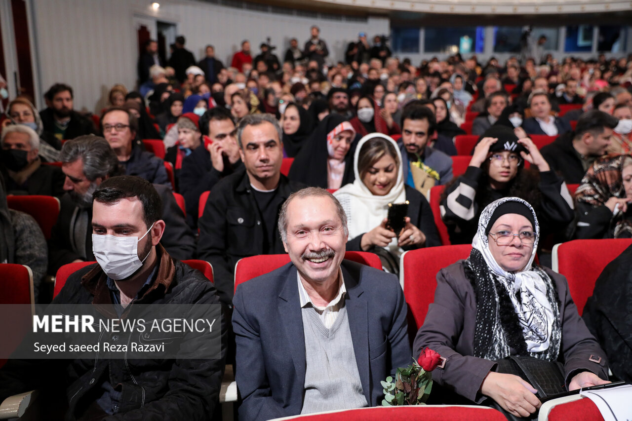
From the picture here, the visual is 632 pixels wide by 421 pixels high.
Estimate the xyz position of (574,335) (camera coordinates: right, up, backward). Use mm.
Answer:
(938, -452, -1805)

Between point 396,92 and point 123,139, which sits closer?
point 123,139

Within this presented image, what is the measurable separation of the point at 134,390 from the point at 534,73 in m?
14.0

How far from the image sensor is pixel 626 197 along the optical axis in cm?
281

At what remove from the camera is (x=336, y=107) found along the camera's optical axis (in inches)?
240

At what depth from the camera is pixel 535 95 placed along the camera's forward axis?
18.7ft

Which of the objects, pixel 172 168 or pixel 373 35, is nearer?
pixel 172 168

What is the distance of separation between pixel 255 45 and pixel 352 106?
922 centimetres

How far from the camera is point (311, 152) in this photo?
3.62 m

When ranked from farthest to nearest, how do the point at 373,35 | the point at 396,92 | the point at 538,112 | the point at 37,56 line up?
the point at 373,35
the point at 396,92
the point at 37,56
the point at 538,112

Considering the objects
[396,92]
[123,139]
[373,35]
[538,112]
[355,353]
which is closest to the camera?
[355,353]

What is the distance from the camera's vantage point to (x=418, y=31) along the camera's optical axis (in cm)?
1922

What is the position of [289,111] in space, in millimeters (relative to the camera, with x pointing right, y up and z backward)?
(-259, 972, -4883)

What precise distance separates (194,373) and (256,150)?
1293 millimetres

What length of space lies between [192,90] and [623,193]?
22.3 ft

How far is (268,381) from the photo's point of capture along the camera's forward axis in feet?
5.35

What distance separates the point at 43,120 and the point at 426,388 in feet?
18.0

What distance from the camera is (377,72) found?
10828mm

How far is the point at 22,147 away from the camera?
3656mm

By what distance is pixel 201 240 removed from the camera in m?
2.47

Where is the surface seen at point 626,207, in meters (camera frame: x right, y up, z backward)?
(1.72, 0.02, -2.76)

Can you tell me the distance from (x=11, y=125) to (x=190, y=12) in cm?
973

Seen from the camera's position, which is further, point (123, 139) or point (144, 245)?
point (123, 139)
